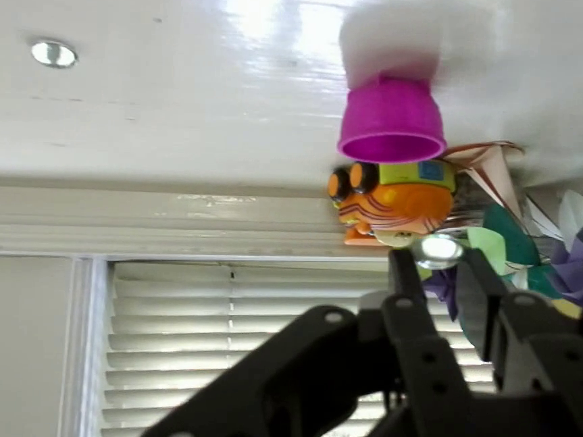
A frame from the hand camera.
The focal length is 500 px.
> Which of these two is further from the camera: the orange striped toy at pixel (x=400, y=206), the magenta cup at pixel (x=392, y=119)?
orange striped toy
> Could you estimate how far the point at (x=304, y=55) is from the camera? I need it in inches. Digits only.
9.3
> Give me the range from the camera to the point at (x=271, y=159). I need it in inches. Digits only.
16.4
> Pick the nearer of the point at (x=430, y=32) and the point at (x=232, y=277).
point at (x=430, y=32)
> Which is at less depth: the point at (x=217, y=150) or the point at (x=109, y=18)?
point at (x=109, y=18)
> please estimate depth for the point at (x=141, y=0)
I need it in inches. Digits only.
7.9
